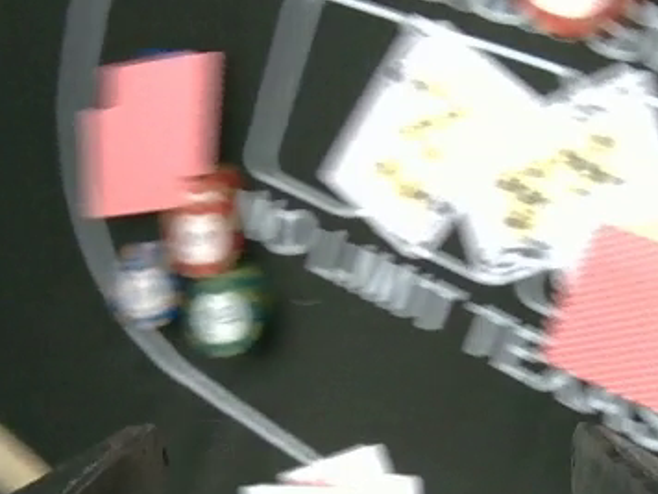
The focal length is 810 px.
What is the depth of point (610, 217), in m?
0.32
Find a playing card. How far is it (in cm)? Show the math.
Position in the image: (444, 100)
Edges: (365, 218), (480, 52)
Apparent size = √((480 − 365)² + (218 − 52)²) = 202 px
Actual size ≈ 9.0 cm
Depth = focal length × actual size ÷ apparent size = 810 × 9.0 ÷ 202 = 36.1 cm
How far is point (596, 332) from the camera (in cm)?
33.0
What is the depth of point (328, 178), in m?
0.39
